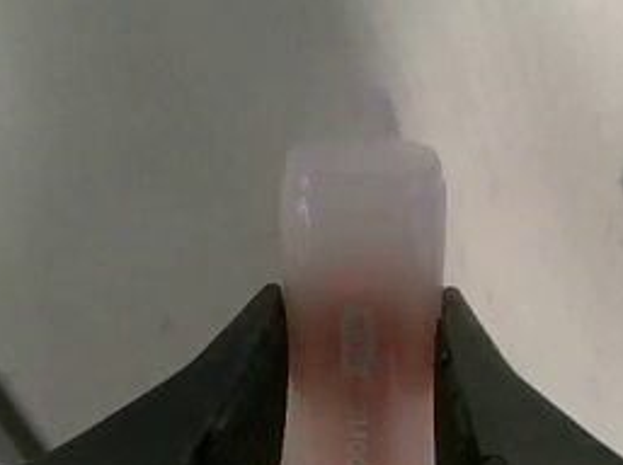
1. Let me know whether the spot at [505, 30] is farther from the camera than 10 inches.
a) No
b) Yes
a
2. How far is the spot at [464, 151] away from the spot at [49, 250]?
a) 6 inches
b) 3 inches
b
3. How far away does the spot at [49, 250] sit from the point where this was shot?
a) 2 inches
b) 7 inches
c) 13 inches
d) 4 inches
b
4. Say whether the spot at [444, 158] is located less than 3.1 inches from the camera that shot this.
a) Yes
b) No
b
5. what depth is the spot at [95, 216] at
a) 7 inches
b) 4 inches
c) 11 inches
a
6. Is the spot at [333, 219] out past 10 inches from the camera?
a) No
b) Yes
a
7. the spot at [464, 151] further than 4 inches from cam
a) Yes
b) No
a
